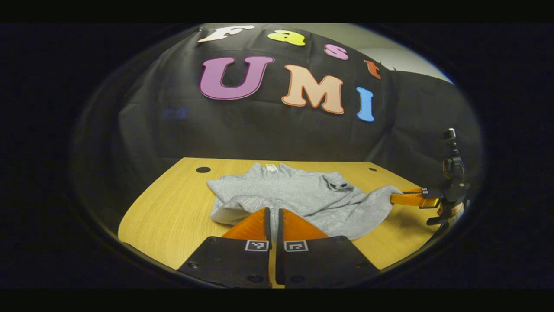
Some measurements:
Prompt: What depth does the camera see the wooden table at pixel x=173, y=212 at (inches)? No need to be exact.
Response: 8 in

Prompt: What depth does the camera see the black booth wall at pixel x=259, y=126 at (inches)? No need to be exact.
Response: 22 in

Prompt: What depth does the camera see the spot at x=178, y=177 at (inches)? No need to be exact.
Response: 14 in

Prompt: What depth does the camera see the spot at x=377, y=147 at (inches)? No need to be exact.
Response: 27 in

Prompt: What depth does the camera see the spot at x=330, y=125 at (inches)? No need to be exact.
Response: 25 in

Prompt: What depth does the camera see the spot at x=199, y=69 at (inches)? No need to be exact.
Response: 15 in

